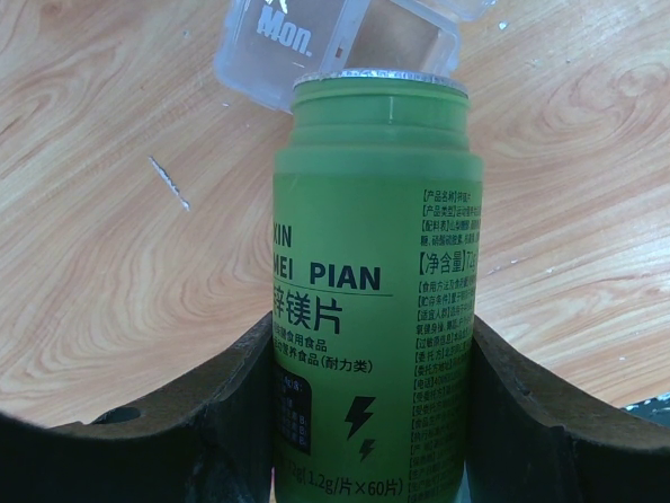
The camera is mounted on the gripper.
The green bottle near x=375, y=282 vs the spot at pixel x=37, y=122: is the first one farther from the camera? Reply YES or NO.
NO

I need to know if the spot at pixel x=306, y=319 is closer than 24 centimeters to the camera. Reply YES or NO.
YES

Depth to the spot at pixel x=556, y=301, please.
approx. 20.0 centimeters

How far from the camera would you say the spot at pixel x=130, y=310 is?
approx. 21.9 centimeters

